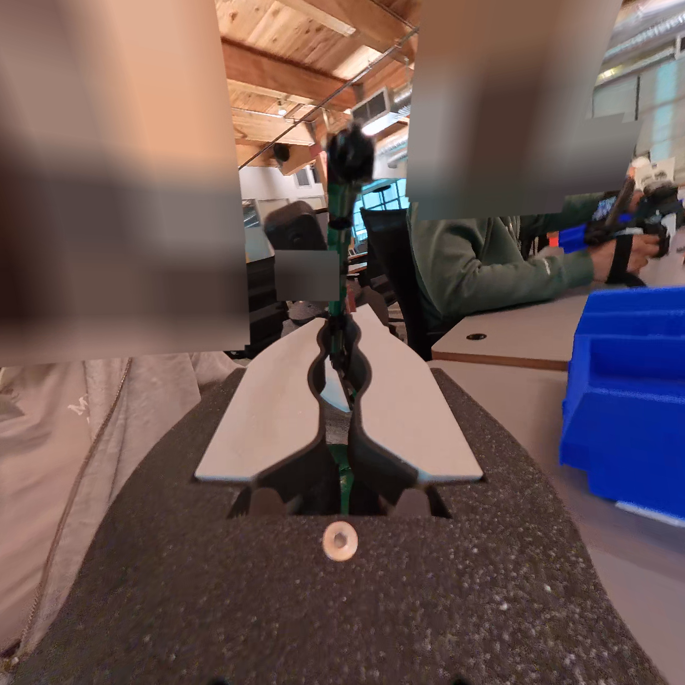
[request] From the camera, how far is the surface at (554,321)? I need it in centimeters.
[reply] 51.4 centimeters
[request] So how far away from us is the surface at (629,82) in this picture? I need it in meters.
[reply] 4.417 meters
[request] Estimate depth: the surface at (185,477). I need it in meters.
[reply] 0.063 meters
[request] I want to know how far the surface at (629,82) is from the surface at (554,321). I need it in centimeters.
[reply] 687.3 centimeters
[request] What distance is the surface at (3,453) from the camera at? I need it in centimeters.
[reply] 21.5 centimeters
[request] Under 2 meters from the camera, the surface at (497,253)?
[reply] Yes
